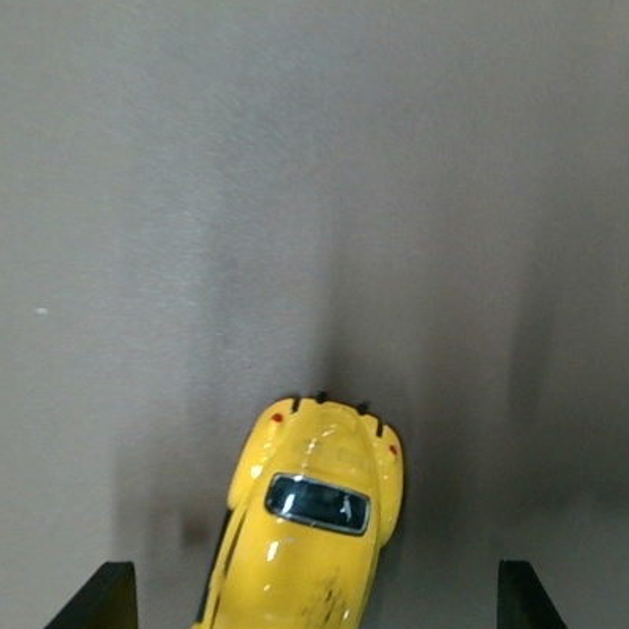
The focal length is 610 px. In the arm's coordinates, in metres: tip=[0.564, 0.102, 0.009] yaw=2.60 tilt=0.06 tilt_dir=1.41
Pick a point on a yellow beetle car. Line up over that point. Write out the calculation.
Yellow beetle car: pixel (296, 580)
Where the gripper would land: (318, 573)
Error right in the picture ≈ -0.004 m
Error up in the picture ≈ 0.011 m
Picture right, in the arm's axes = (cos(yaw), sin(yaw)) = (cos(2.60), sin(2.60)) = (-0.857, 0.516)
Picture up, in the arm's axes = (-sin(yaw), cos(yaw)) = (-0.516, -0.857)
Move = error right · picture right + error up · picture up = -0.004 · (-0.857, 0.516) + 0.011 · (-0.516, -0.857) = (-0.002, -0.011) m
Goal = tip + move = (0.564, 0.102) + (-0.002, -0.011) = (0.562, 0.091) m
Length of the move = √((-0.002)² + (-0.011)²) = 0.011 m
Lined up before the move (within 0.02 m)? 0.011 < 0.02, so yes
